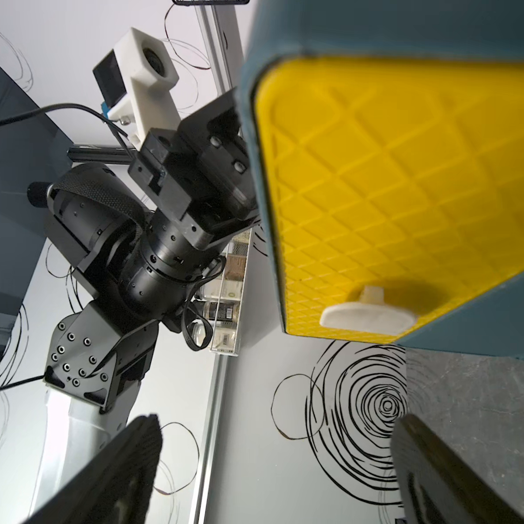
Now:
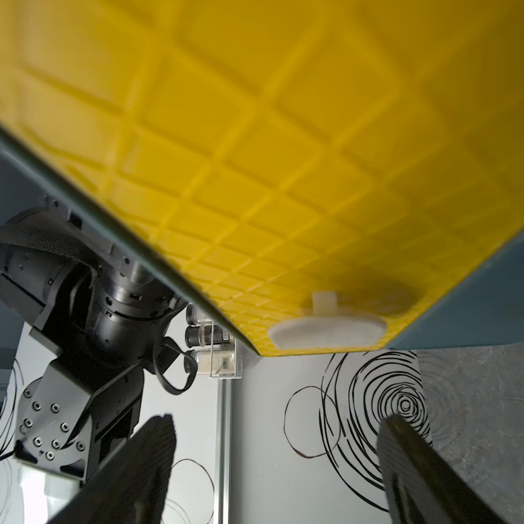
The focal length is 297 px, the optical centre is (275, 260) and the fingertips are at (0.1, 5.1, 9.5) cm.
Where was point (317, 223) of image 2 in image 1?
[401, 241]
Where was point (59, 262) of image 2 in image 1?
[110, 217]
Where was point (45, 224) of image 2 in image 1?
[102, 180]
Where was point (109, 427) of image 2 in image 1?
[127, 366]
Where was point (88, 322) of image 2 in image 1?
[124, 274]
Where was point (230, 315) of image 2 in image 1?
[288, 293]
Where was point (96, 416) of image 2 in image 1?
[120, 354]
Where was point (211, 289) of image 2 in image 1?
[291, 271]
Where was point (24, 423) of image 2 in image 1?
[56, 350]
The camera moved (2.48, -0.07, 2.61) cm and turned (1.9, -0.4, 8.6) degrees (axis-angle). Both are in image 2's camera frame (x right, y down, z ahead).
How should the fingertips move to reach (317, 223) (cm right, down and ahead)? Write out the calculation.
Same point in image 1: (401, 241)
Lens distortion: small
Without the rotation = (401, 241) rotated by (-1.9, 0.4, -8.6) degrees = (400, 232)
Shift in x = 400 - 317 = 83 px
Pixels from centre = 400 - 275 = 125 px
Depth = (focal length * move right - pixels from centre * move ahead) / shift = (297 * 2.48 - 125 * 2.61) / 83 = (736.56 - 326.25) / 83 = 410.31 / 83 = 4.9 cm
Right of the camera = (x - centre x) * depth / focal length = (317 - 275) * 4.9 / 297 = 0.7 cm
Down from the camera = (y - centre y) * depth / focal length = (223 - 260) * 4.9 / 297 = -0.6 cm
Offset = (right, down, depth) - fingertips = (0.7, -0.6, 4.9) - (0.1, 5.1, 9.5) = (0.6, -5.7, -4.6) cm
Between the fingers? no
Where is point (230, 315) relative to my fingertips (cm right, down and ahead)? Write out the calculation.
Same point in image 1: (288, 293)
Lens distortion: small
Without the rotation = (288, 293) rotated by (-1.9, 0.4, -8.6) degrees = (296, 301)
Shift in x = 296 - 230 = 66 px
Pixels from centre = 296 - 275 = 21 px
Depth = (focal length * move right - pixels from centre * move ahead) / shift = (297 * 2.48 - 21 * 2.61) / 66 = (736.56 - 54.81) / 66 = 681.75 / 66 = 10.3 cm
Right of the camera = (x - centre x) * depth / focal length = (230 - 275) * 10.3 / 297 = -1.6 cm
Down from the camera = (y - centre y) * depth / focal length = (315 - 260) * 10.3 / 297 = 1.9 cm
Offset = (right, down, depth) - fingertips = (-1.6, 1.9, 10.3) - (0.1, 5.1, 9.5) = (-1.7, -3.2, 0.8) cm
Between the fingers? no
